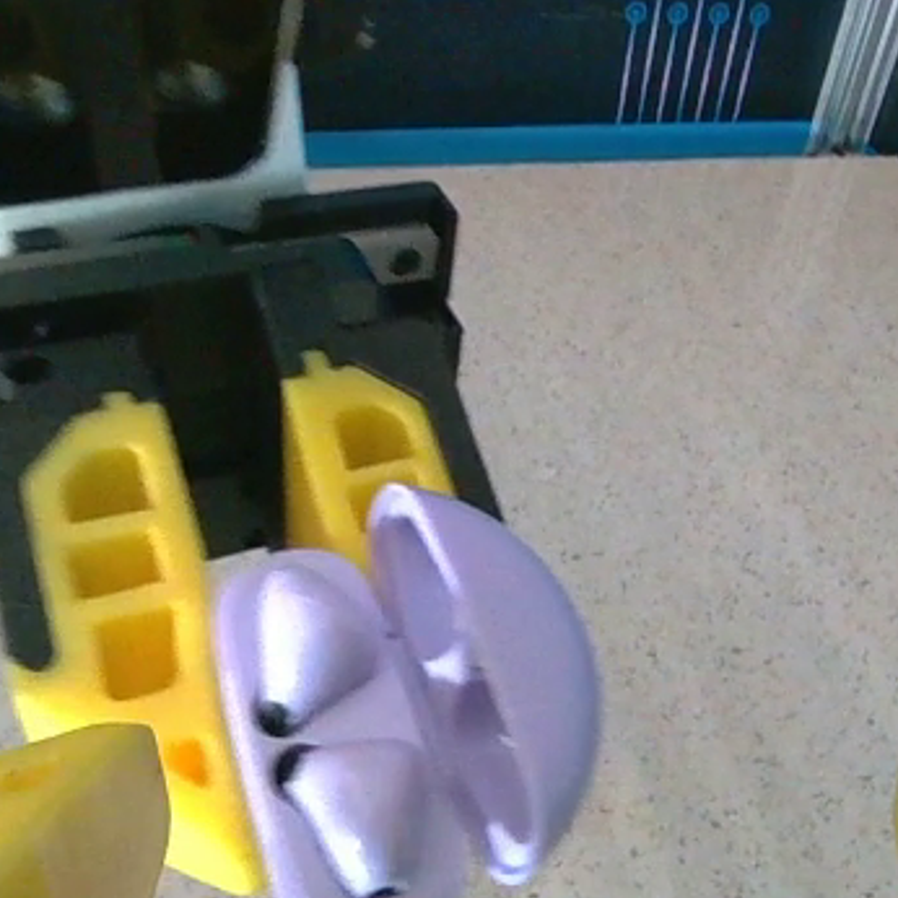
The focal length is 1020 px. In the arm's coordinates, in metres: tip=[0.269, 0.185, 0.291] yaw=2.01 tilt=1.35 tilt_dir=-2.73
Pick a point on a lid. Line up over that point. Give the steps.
Lid: pixel (491, 626)
Going straight down, the gripper lands at: (512, 852)
Error right in the image ≈ -0.003 m
Error up in the image ≈ 0.020 m
Image right, in the arm's axes = (cos(yaw), sin(yaw)) = (cos(2.01), sin(2.01)) = (-0.425, 0.905)
Image up, in the arm's axes = (-sin(yaw), cos(yaw)) = (-0.905, -0.425)
Move = error right × image right + error up × image up = -0.003 × (-0.425, 0.905) + 0.020 × (-0.905, -0.425) = (-0.017, -0.011) m
New position = tip + move = (0.269, 0.185) + (-0.017, -0.011) = (0.252, 0.174) m
Length of the move = √((-0.017)² + (-0.011)²) = 0.02025 m
Lined up to begin with (within 0.02 m)? 0.02025 ≥ 0.02, so no
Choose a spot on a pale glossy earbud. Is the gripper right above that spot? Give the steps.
Pale glossy earbud: pixel (359, 790)
Going straight down, the gripper lands at: (512, 852)
Error right in the image ≈ -0.016 m
Error up in the image ≈ 0.006 m
Image right, in the arm's axes = (cos(yaw), sin(yaw)) = (cos(2.01), sin(2.01)) = (-0.425, 0.905)
Image up, in the arm's axes = (-sin(yaw), cos(yaw)) = (-0.905, -0.425)
Move = error right × image right + error up × image up = -0.016 × (-0.425, 0.905) + 0.006 × (-0.905, -0.425) = (0.001, -0.017) m
New position = tip + move = (0.269, 0.185) + (0.001, -0.017) = (0.270, 0.168) m
Length of the move = √(0.001² + (-0.017)²) = 0.017 m
Lined up (within 0.02 m)? 0.017 < 0.02, so yes
